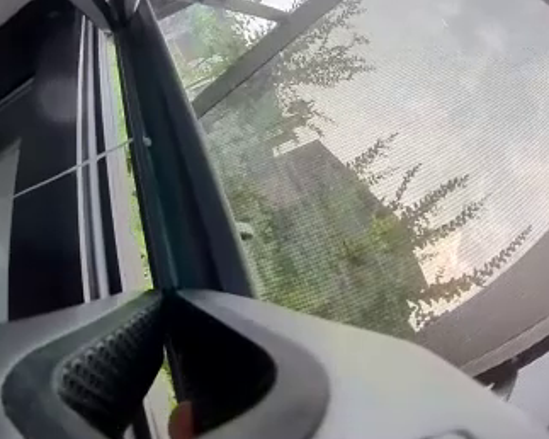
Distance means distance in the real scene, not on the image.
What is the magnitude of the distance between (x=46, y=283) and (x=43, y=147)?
0.12 metres

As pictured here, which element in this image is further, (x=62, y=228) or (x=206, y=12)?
(x=206, y=12)

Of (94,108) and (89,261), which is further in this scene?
(94,108)

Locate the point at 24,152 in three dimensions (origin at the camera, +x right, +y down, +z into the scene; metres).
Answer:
(-0.218, -0.053, 0.154)

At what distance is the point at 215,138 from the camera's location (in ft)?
1.83

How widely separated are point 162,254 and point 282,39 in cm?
54.8

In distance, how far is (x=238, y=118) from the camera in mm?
539

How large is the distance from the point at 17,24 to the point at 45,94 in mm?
267

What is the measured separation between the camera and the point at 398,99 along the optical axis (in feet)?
1.37

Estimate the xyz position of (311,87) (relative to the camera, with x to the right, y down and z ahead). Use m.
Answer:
(0.084, -0.243, 0.479)

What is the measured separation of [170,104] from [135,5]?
124 millimetres

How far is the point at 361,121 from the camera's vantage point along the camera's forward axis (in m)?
0.44

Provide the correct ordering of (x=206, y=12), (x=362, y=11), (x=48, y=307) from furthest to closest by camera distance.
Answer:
(x=362, y=11)
(x=206, y=12)
(x=48, y=307)

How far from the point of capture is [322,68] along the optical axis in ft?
1.55

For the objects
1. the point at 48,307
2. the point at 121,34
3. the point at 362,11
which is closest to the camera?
the point at 48,307

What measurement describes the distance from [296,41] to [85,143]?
507 mm

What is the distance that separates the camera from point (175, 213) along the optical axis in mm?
120

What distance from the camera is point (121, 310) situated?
0.08 meters

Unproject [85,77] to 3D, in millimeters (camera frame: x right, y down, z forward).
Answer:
(-160, -125, 165)

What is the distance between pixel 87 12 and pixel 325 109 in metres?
0.41

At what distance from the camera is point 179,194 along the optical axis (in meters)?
0.12

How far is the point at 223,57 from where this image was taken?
504 millimetres

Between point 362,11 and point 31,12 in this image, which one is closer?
point 31,12
